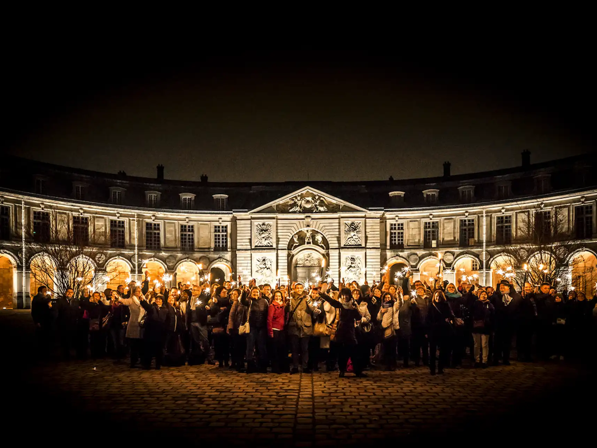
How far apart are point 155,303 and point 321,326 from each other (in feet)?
13.2

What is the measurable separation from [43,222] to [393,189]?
29315 millimetres

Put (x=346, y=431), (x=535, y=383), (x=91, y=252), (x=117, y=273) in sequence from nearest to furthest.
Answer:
(x=346, y=431), (x=535, y=383), (x=91, y=252), (x=117, y=273)

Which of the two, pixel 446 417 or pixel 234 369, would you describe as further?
pixel 234 369

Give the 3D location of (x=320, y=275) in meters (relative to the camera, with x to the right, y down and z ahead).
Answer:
(1.98, 4.57, 48.55)

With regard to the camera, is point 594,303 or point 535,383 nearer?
point 535,383

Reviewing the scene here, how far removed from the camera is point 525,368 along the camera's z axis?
40.9ft

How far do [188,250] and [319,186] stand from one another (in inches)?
544

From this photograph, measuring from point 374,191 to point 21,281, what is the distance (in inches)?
1180

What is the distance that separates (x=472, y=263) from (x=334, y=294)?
1388 inches

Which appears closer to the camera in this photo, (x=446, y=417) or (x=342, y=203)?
(x=446, y=417)

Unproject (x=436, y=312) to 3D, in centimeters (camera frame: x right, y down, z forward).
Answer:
(305, 195, 1210)

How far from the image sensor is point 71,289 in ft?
54.5

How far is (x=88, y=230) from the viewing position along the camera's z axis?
43.4 metres

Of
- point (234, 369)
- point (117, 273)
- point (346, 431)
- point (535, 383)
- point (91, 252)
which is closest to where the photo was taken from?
point (346, 431)

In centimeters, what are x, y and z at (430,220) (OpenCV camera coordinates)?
(1158, -29, 4798)

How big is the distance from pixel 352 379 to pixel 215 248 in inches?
1550

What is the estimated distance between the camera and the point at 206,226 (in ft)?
163

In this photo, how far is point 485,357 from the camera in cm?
1357

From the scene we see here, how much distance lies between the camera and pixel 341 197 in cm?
5120

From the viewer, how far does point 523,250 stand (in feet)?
122

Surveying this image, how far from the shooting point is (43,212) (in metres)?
40.4

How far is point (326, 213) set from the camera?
48.7 meters
